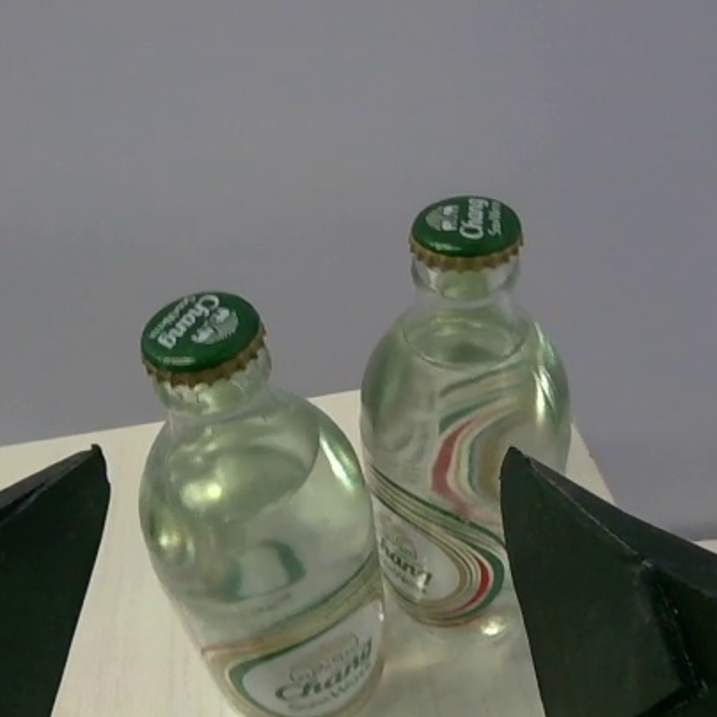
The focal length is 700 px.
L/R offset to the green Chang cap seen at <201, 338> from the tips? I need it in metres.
left: 0.021m
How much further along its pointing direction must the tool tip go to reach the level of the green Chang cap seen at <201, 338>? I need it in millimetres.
18mm
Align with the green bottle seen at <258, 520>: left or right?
left
